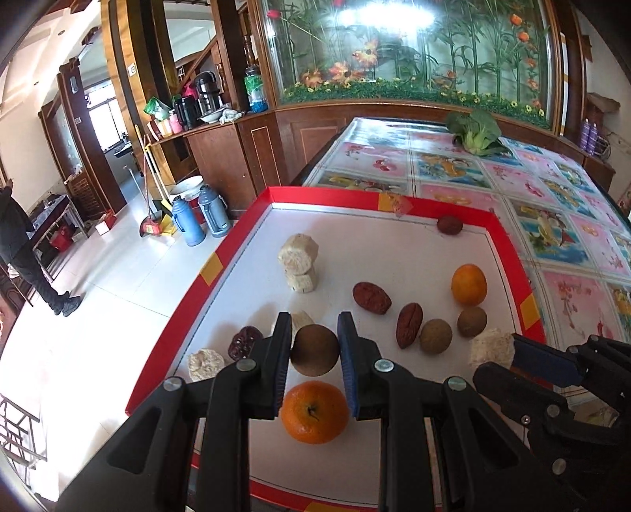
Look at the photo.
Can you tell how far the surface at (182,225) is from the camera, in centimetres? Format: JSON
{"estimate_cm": 144.2}
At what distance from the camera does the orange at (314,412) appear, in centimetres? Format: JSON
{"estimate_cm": 9.6}
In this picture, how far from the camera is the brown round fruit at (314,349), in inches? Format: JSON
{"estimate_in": 4.2}
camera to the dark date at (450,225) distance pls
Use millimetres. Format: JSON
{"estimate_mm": 217}
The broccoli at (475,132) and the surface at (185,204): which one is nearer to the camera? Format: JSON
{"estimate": "broccoli at (475,132)"}
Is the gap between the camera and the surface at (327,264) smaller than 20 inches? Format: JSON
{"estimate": true}
